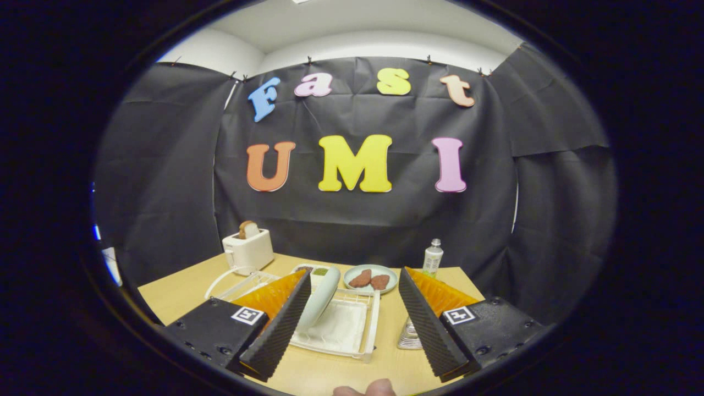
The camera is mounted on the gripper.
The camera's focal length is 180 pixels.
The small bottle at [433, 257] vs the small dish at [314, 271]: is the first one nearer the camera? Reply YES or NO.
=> YES
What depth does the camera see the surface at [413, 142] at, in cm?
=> 79.3 centimetres
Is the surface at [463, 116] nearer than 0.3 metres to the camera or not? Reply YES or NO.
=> NO
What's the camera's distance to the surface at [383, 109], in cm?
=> 79.4 centimetres
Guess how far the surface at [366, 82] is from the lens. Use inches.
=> 30.9 inches
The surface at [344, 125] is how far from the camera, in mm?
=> 822 millimetres
